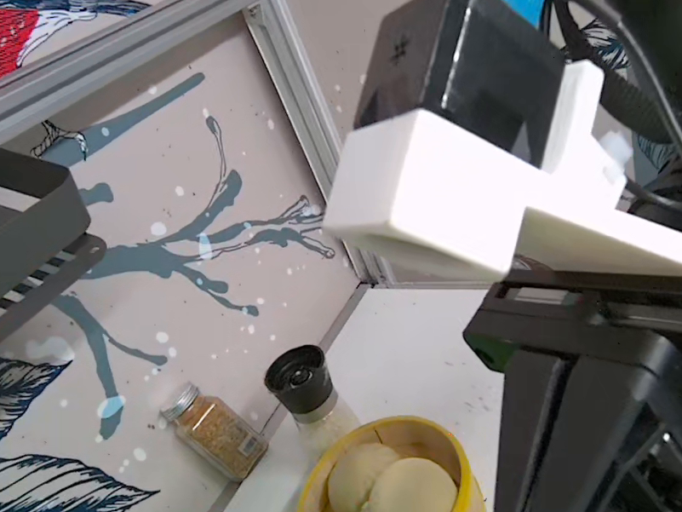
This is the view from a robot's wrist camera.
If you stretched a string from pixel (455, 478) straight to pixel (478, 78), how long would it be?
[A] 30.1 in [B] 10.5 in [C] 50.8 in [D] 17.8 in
[D] 17.8 in
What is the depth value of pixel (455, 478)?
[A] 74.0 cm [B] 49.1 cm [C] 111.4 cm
[B] 49.1 cm
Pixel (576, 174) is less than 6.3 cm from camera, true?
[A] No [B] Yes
[A] No
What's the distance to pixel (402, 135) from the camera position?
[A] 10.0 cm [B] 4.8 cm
[A] 10.0 cm
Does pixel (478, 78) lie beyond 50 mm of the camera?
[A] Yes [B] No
[A] Yes
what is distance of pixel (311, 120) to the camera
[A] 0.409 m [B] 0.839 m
[B] 0.839 m
